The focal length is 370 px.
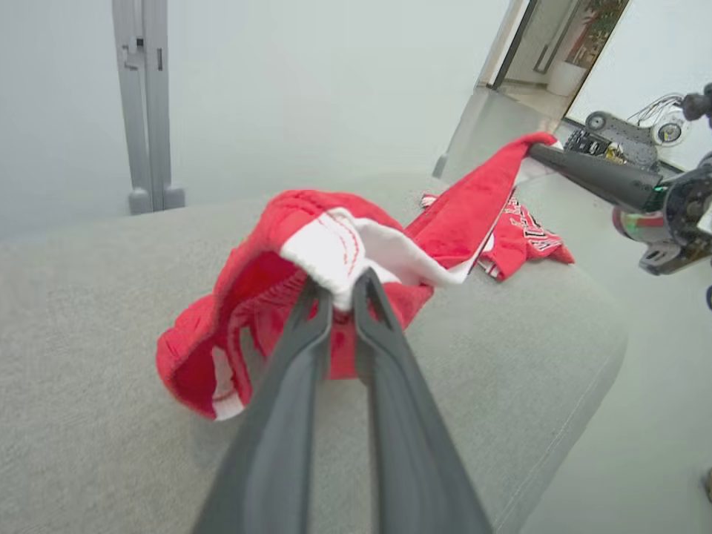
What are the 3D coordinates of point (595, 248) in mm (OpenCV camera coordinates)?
(1093, -85, 1688)

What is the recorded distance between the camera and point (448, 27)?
0.951 metres

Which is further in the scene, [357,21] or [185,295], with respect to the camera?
[357,21]

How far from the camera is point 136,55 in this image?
21.68 inches

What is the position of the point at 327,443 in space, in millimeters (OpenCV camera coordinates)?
(-23, 141, 291)

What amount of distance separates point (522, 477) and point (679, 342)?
1.529m

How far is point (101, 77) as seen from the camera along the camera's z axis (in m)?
0.538

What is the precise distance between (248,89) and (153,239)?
456mm

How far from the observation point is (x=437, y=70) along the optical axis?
1.028 meters

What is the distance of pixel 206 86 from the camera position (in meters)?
0.657

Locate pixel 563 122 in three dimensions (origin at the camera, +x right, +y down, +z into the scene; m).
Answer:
(2.180, -1.529, 3.822)

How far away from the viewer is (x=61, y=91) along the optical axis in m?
0.515

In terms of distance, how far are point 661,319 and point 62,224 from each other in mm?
1990

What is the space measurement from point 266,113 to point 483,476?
0.758 m

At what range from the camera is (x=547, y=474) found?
363 millimetres

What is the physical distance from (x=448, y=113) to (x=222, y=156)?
2.577ft

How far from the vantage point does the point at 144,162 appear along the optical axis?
67.0 cm

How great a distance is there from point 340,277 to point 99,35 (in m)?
0.672

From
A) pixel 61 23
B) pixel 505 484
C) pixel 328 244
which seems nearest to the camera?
pixel 328 244

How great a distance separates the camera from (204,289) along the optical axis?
36.4 centimetres

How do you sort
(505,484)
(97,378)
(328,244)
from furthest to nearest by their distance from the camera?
(505,484)
(97,378)
(328,244)

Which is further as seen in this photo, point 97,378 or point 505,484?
point 505,484

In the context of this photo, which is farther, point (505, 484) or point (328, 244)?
point (505, 484)
